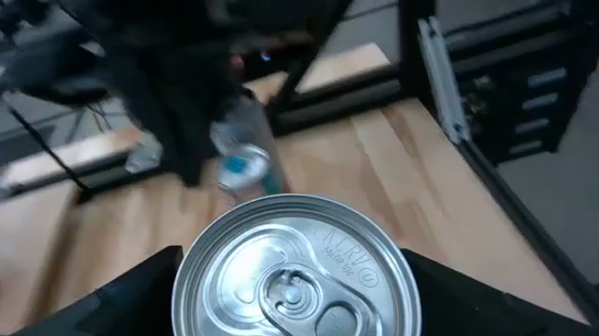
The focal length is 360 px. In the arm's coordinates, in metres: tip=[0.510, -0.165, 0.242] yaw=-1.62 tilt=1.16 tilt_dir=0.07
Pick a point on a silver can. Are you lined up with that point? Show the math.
Silver can: pixel (298, 308)
Where the gripper would land if lowered vertically: (288, 262)
Offset right in the image: about 0.004 m
Offset up in the image: about -0.027 m
Image right, in the arm's axes = (cos(yaw), sin(yaw)) = (cos(-1.62), sin(-1.62)) = (-0.049, -0.999)
Image up, in the arm's axes = (-sin(yaw), cos(yaw)) = (0.999, -0.049)
Move = offset right * image right + offset up * image up = 0.004 * (-0.049, -0.999) + (-0.027) * (0.999, -0.049) = (-0.027, -0.003) m
Goal = tip + move = (0.510, -0.165) + (-0.027, -0.003) = (0.483, -0.168) m
Length of the move = sqrt((-0.027)^2 + (-0.003)^2) = 0.027 m
Lined up (within 0.02 m)? 0.027 >= 0.02, so no
